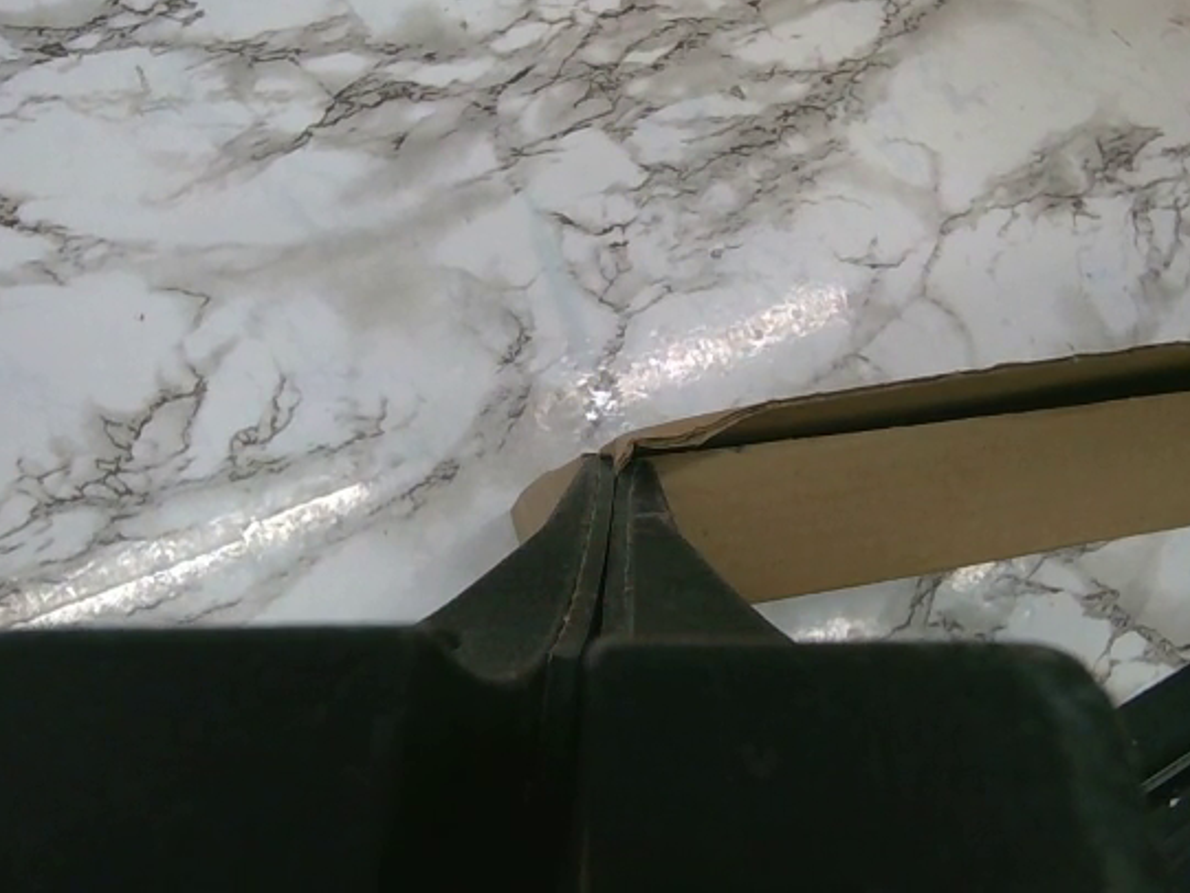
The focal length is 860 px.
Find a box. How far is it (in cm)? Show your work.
Pixel: (922, 476)
Edge pixels: (975, 372), (1005, 557)
Apparent span = √((1005 - 975)² + (557 - 372)²) = 187 px
Actual span ≈ 3.9 cm
Distance from the camera = focal length · actual span / apparent span = 860 · 3.9 / 187 = 17.9 cm
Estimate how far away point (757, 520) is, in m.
0.16
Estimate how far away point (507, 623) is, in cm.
8.1
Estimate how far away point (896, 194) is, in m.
0.35
